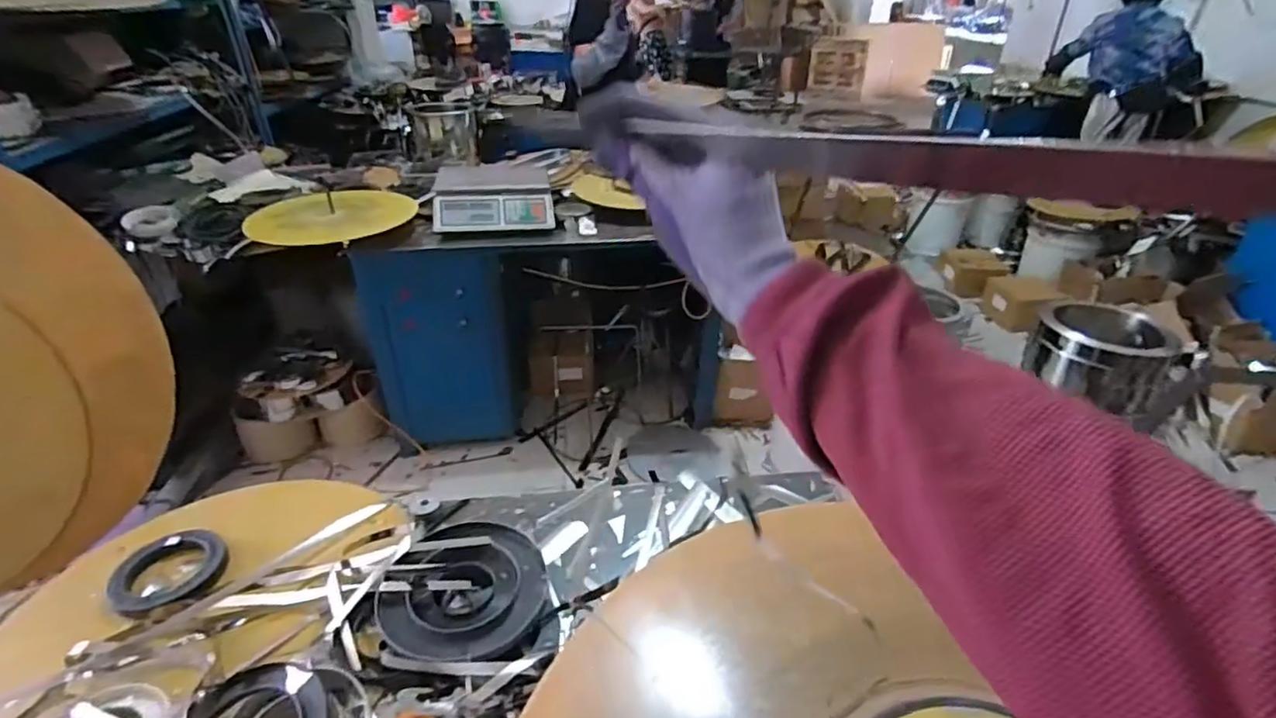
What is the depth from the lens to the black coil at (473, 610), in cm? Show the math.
Opposite edges: (376, 593), (549, 593)
Physical span across the view ≈ 20.1 cm
Span in pixels = 549 − 376 = 173 px
Focal length ≈ 620 px
Depth = focal length × physical span ÷ span in pixels = 620 × 20.1 ÷ 173 = 72.0 cm
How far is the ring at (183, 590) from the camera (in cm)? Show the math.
Opposite edges: (106, 595), (227, 547)
Physical span across the view ≈ 15.8 cm
Span in pixels = √((227 − 106)² + (595 − 547)²) = 130 px
Depth = focal length × physical span ÷ span in pixels = 620 × 15.8 ÷ 130 = 75.4 cm
